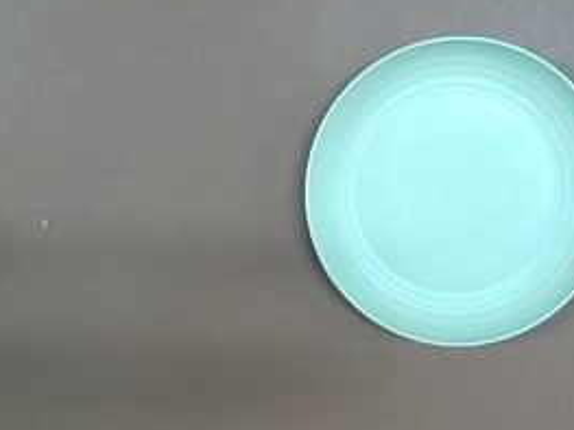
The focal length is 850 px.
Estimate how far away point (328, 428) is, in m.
0.662
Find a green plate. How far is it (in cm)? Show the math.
Location: (459, 190)
Edges: (460, 38), (460, 348)
Size in the image = 348 - 38 = 310 px
Real size: about 22.5 cm
Depth = focal length * real size / size in the image = 850 * 22.5 / 310 = 61.7 cm
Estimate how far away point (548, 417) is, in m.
0.655
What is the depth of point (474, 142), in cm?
61.9
